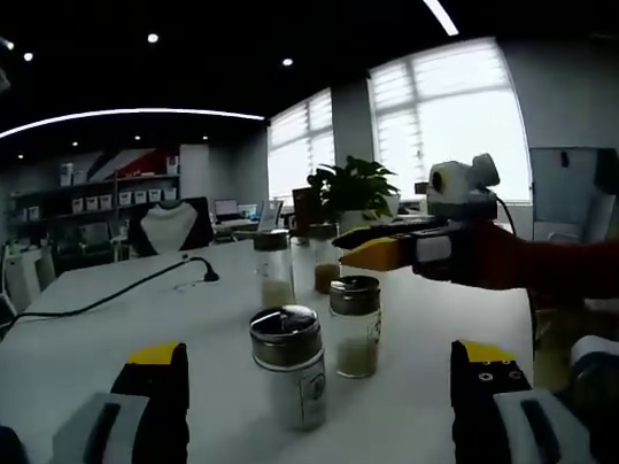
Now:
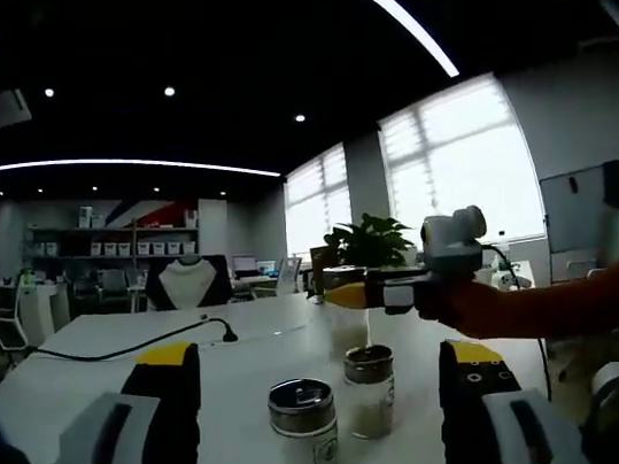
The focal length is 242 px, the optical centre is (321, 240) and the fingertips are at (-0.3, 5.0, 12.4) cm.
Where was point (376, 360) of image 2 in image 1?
[363, 288]
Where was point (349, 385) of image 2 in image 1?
[335, 317]
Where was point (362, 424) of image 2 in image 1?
[348, 362]
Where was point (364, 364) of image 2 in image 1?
[351, 293]
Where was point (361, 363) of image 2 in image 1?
[347, 291]
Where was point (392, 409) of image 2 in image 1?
[378, 346]
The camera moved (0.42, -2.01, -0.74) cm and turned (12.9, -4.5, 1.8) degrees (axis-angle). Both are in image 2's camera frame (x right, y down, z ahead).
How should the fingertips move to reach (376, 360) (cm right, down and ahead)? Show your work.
In image 1: (363, 288)
Lens distortion: too large to triangulate
Estimated depth ≈ 17.9 cm
Right of the camera ≈ 4.5 cm
Down from the camera ≈ 9.9 cm
Offset = (right, down, depth) - fingertips = (4.5, 9.9, 17.9) - (-0.3, 5.0, 12.4) = (4.8, 4.9, 5.5) cm
If I closed now, would that point be between the fingertips? no
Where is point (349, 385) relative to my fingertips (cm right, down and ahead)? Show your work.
In image 1: (335, 317)
Lens distortion: too large to triangulate
Estimated depth ≈ 18.2 cm
Right of the camera ≈ 2.4 cm
Down from the camera ≈ 12.6 cm
Offset = (right, down, depth) - fingertips = (2.4, 12.6, 18.2) - (-0.3, 5.0, 12.4) = (2.7, 7.6, 5.8) cm
If I closed now, would that point be between the fingertips? no
